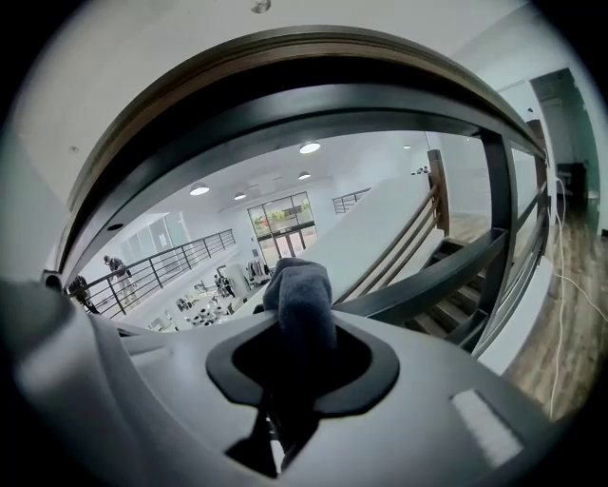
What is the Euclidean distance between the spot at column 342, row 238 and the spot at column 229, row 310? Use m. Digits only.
5.94

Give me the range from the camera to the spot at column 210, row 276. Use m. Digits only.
7.79

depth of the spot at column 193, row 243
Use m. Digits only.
4.18

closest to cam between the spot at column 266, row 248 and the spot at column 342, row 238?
spot at column 342, row 238

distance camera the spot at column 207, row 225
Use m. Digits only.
5.57

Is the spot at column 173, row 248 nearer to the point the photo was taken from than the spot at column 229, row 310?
Yep

